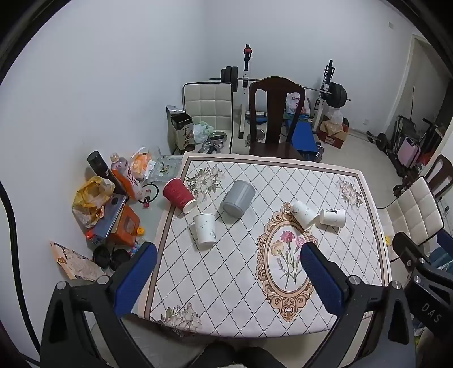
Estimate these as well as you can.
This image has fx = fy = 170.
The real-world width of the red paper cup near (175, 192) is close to 7.3 cm.
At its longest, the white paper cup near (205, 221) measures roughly 10.0 cm.
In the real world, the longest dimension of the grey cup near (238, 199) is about 12.2 cm.
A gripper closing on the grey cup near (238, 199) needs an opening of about 8.1 cm.
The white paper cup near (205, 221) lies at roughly 51.1 cm from the camera.
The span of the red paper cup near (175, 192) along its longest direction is 12.6 cm.
